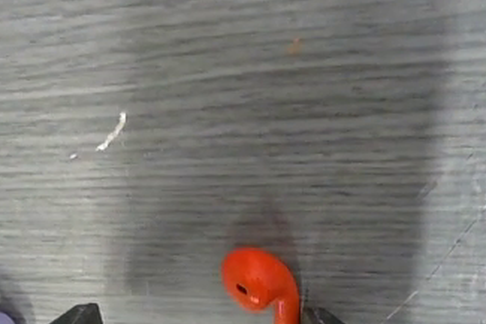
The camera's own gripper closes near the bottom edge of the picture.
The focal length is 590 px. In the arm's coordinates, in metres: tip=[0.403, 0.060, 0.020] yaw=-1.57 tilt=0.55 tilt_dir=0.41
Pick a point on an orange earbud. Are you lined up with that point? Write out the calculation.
Orange earbud: pixel (256, 279)
Spot straight below the gripper: (205, 306)
Gap right in the image ~ 0.015 m
Gap up in the image ~ 0.012 m
Image right, in the arm's axes = (cos(yaw), sin(yaw)) = (cos(-1.57), sin(-1.57)) = (0.001, -1.000)
Image up, in the arm's axes = (-sin(yaw), cos(yaw)) = (1.000, 0.001)
Move = gap right * image right + gap up * image up = 0.015 * (0.001, -1.000) + 0.012 * (1.000, 0.001) = (0.012, -0.015) m
New position = tip + move = (0.403, 0.060) + (0.012, -0.015) = (0.415, 0.045) m
Distance to move = sqrt(0.012**2 + (-0.015)**2) = 0.019 m
Lined up (within 0.02 m)? 0.019 < 0.02, so yes
